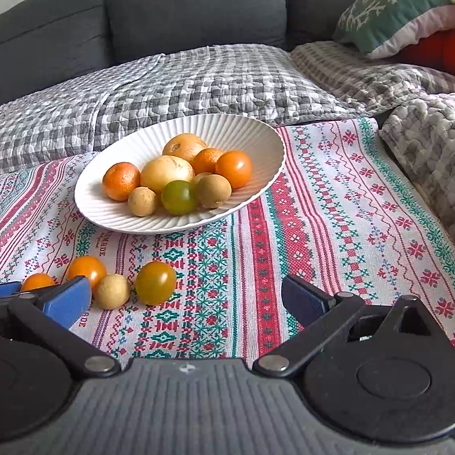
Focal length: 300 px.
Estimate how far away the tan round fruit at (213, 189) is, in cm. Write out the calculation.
Physical size ≈ 2.7 cm
Edges: (197, 199), (228, 182)
Apparent size = √((228 − 197)² + (199 − 182)²) = 35 px
Distance from the camera = focal length × physical size / apparent size = 300 × 2.7 / 35 = 23.1 cm
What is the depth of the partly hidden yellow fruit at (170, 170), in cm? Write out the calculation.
Physical size ≈ 4.7 cm
Edges: (140, 182), (189, 163)
Apparent size = √((189 − 140)² + (182 − 163)²) = 53 px
Distance from the camera = focal length × physical size / apparent size = 300 × 4.7 / 53 = 26.6 cm
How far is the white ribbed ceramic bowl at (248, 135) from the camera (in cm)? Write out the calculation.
Physical size ≈ 20.0 cm
Edges: (77, 205), (283, 143)
Apparent size = √((283 − 77)² + (205 − 143)²) = 215 px
Distance from the camera = focal length × physical size / apparent size = 300 × 20.0 / 215 = 27.9 cm
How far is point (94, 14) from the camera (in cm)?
81.5
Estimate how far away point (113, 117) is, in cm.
42.6
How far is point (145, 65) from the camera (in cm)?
70.7
